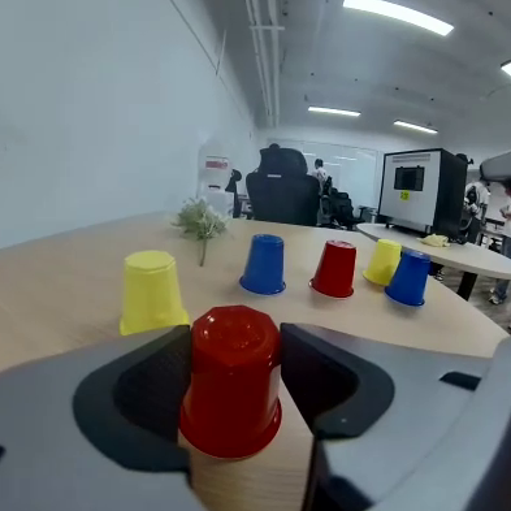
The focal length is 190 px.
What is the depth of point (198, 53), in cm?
131.8
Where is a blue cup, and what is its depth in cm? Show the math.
Location: (262, 278)
Endpoints: (246, 264), (282, 264)
Size in pixels = 282 − 246 = 36 px
Real size ≈ 5.3 cm
Depth = focal length × real size ÷ size in pixels = 190 × 5.3 ÷ 36 = 28.0 cm
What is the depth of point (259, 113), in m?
4.93
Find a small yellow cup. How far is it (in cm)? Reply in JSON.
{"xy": [152, 303], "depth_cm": 16.0}
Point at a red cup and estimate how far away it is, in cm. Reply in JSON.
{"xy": [337, 264], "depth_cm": 27.3}
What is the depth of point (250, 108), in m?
4.01
